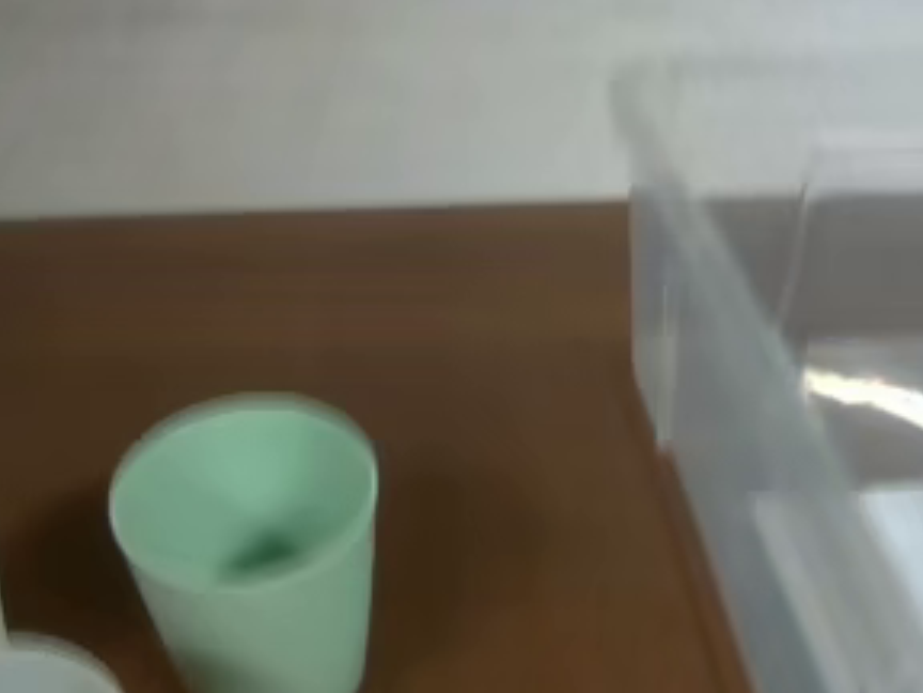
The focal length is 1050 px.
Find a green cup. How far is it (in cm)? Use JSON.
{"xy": [245, 482], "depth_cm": 34.4}
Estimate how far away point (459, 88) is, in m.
0.607
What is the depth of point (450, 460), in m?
0.445
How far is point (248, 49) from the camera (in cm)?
59.4
